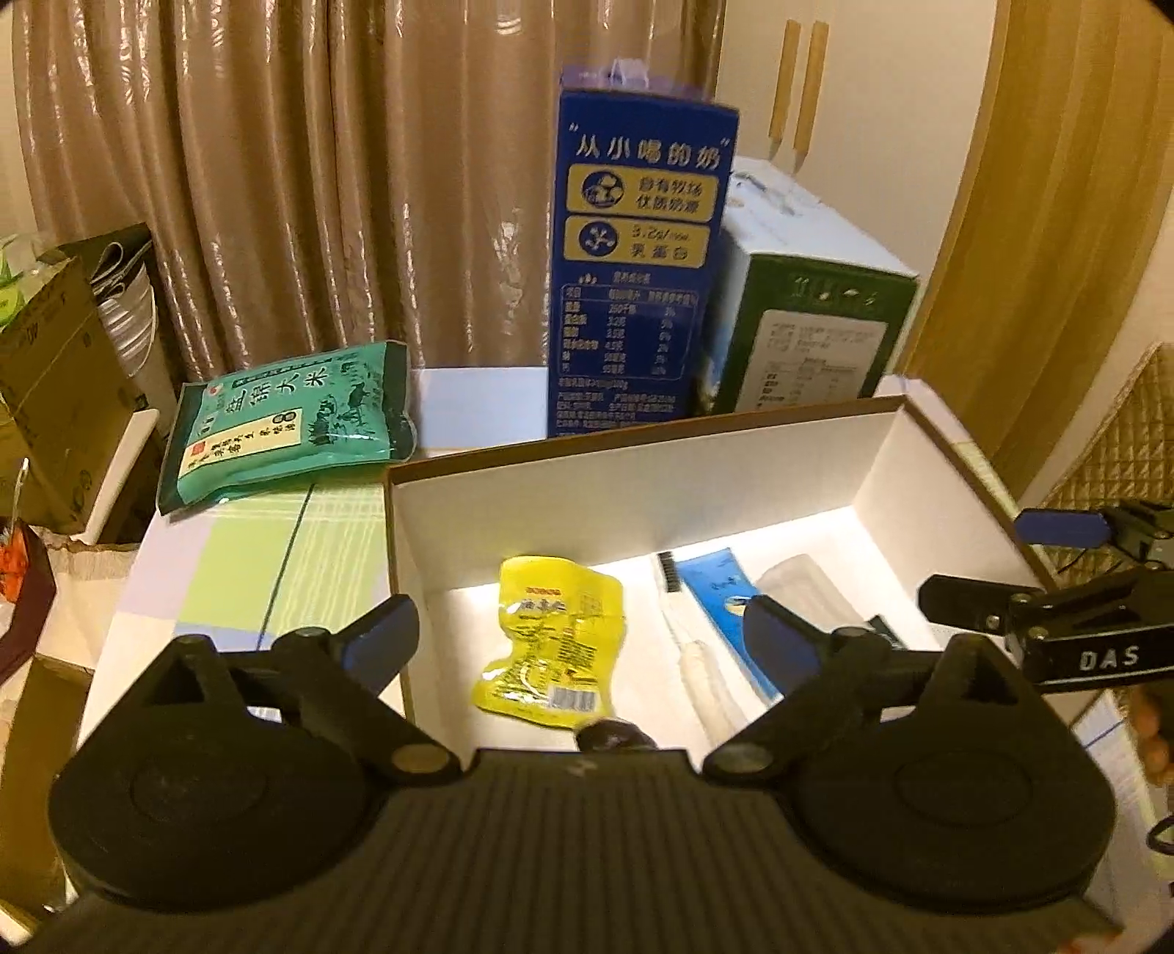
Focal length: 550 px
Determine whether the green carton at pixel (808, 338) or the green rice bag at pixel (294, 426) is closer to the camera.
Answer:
the green carton
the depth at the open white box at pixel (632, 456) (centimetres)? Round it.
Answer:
about 30 cm
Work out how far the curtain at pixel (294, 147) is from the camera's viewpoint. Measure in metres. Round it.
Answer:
about 0.95 m
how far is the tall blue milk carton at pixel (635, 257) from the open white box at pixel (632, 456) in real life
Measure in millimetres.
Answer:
about 109 mm
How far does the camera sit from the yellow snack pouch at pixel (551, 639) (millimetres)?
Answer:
about 306 mm
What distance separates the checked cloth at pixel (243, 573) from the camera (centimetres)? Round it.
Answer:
about 33 cm
